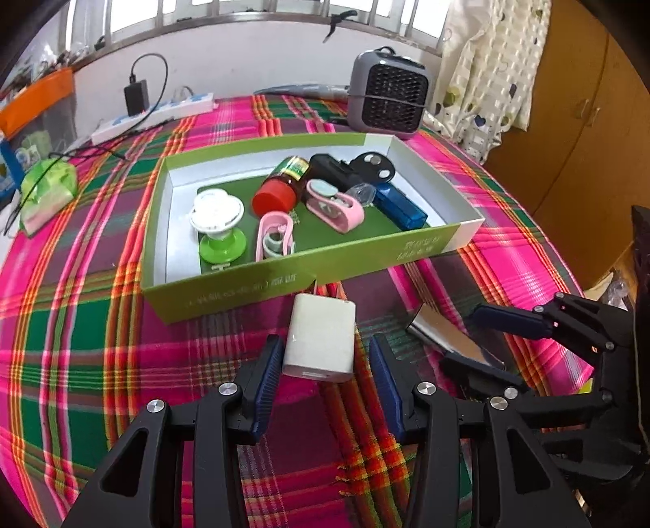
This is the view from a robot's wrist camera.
[request] To get to the plaid cloth located at <303, 468>, what vertical direction in the photo does the white charger need to move in?
[reply] Down
[request] Is the measured width of the white charger below 6 cm?
[reply] Yes
